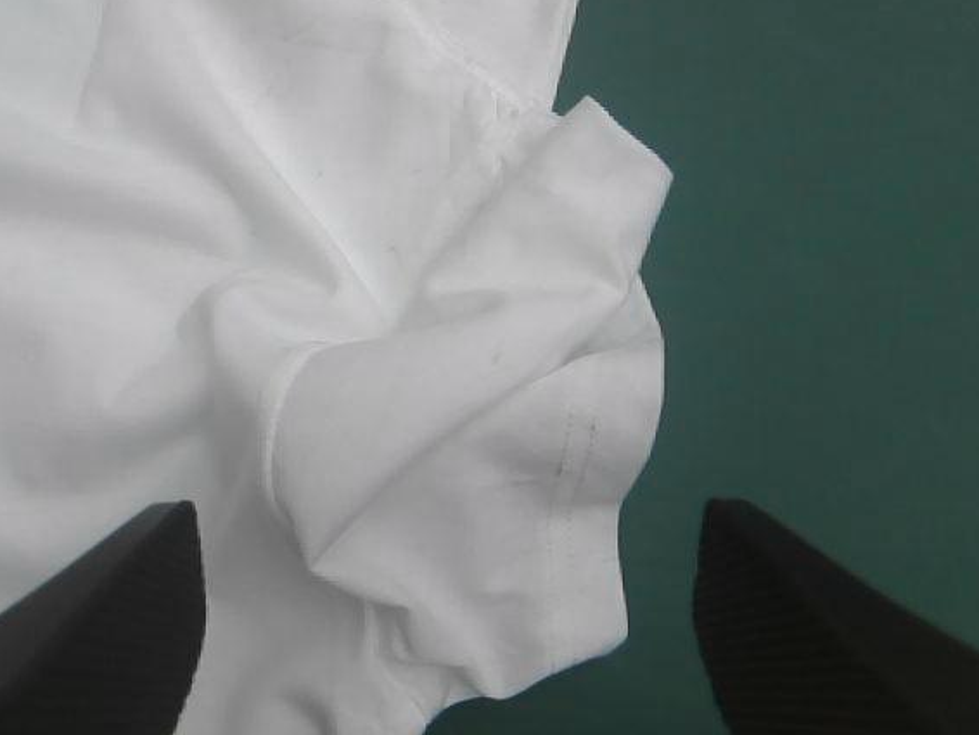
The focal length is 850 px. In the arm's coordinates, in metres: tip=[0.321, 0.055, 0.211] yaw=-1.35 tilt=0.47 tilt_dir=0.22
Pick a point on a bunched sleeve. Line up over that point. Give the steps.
Bunched sleeve: at (488, 464)
Going straight down, the gripper lands at: (435, 500)
Gap right in the picture ≈ 0.014 m
Gap up in the picture ≈ 0.010 m
Picture right, in the arm's axes = (cos(yaw), sin(yaw)) = (cos(-1.35), sin(-1.35)) = (0.219, -0.976)
Picture up, in the arm's axes = (-sin(yaw), cos(yaw)) = (0.976, 0.219)
Move = gap right × picture right + gap up × picture up = 0.014 × (0.219, -0.976) + 0.010 × (0.976, 0.219) = (0.013, -0.011) m
Goal = tip + move = (0.321, 0.055) + (0.013, -0.011) = (0.334, 0.044) m
Length of the move = √(0.013² + (-0.011)²) = 0.017 m
Already lined up (within 0.02 m)? 0.017 < 0.02, so yes
